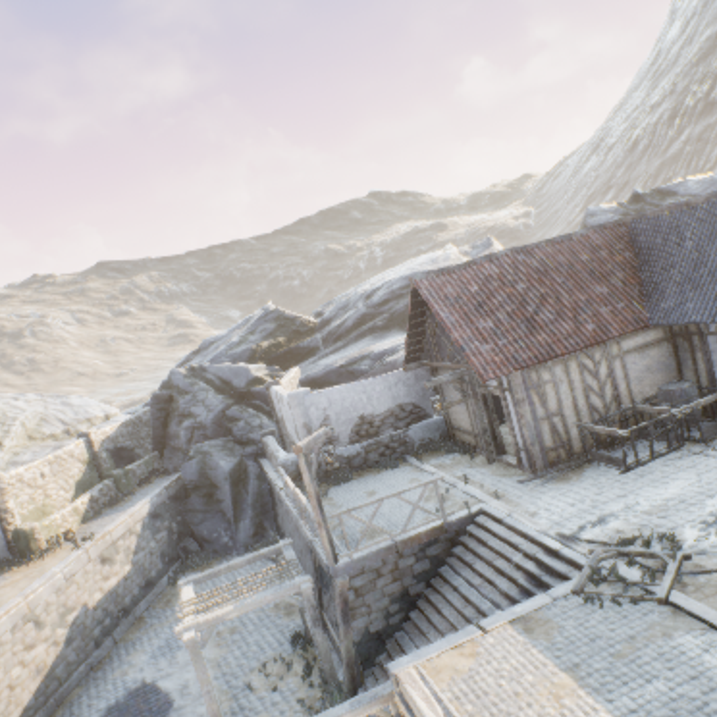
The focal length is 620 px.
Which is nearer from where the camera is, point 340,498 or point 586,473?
point 586,473

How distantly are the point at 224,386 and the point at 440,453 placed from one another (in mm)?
13845

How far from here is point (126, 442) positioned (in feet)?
99.1

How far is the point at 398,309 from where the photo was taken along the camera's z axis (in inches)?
1392

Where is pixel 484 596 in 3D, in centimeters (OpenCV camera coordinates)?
(274, 516, 1331)

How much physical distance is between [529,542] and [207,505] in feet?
58.1

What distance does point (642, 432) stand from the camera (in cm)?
1666

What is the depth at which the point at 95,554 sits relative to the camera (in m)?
21.5

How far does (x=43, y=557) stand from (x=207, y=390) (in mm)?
11042

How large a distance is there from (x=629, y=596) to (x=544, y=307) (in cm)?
943

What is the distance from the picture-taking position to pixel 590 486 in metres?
14.9

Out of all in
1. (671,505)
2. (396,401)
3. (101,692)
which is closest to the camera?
(671,505)

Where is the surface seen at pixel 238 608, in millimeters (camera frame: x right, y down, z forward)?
(-2762, 5750, 14258)

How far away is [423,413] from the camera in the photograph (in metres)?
22.2

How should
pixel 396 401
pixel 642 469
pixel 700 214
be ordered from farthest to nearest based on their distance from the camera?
1. pixel 396 401
2. pixel 700 214
3. pixel 642 469

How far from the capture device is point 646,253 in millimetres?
18693

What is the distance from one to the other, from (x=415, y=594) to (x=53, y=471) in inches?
681

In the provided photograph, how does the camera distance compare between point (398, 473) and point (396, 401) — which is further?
point (396, 401)

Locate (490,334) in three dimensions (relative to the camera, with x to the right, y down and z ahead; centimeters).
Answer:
(364, -66, 1688)

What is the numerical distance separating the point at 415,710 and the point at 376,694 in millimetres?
977

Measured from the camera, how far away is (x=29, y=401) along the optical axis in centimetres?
3714

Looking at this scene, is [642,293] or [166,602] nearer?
[642,293]

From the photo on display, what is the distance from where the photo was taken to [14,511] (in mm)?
22644
